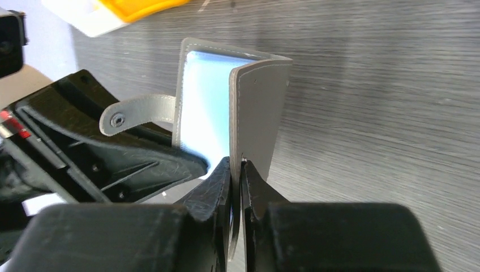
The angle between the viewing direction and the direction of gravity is 45 degrees.
